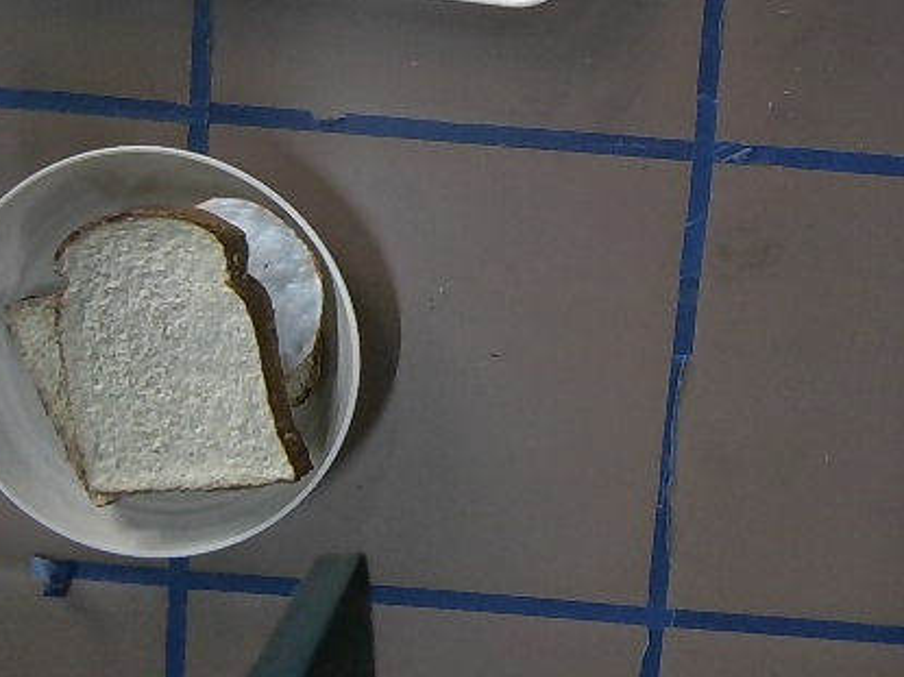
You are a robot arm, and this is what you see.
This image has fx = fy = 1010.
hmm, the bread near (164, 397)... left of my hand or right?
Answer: Left
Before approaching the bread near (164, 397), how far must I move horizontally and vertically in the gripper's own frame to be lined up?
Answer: 8.3 inches to the left, 2.3 inches down
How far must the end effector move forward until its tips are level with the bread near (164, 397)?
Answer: 11.5 inches
